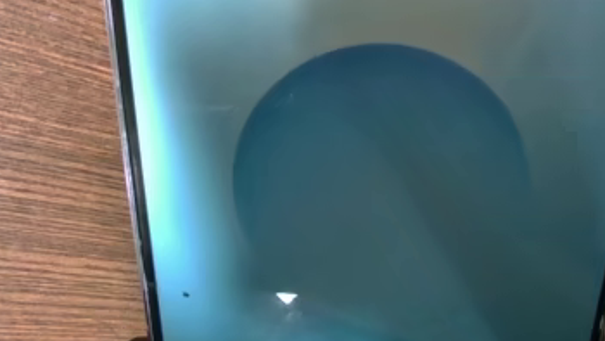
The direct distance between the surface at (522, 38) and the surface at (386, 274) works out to 4 cm.
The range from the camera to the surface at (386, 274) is 8 cm.
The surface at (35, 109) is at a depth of 12 cm.
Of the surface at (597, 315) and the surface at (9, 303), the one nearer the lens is the surface at (597, 315).
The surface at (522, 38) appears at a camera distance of 7 cm.
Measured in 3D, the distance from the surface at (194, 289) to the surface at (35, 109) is 6 cm.
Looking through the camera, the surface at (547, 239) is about 7 cm away.
